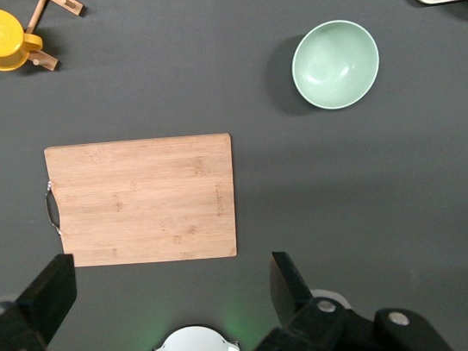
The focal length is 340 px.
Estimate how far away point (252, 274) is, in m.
0.664
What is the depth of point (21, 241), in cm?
64.5
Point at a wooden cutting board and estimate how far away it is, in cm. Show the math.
Position in the image: (139, 200)
Edges: (58, 207), (232, 194)
Apparent size = sqrt((232 - 58)^2 + (207 - 194)^2) = 174 px
Real size: about 32.4 cm
Distance = focal length * real size / apparent size = 340 * 32.4 / 174 = 63.3 cm
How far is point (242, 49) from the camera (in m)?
0.563
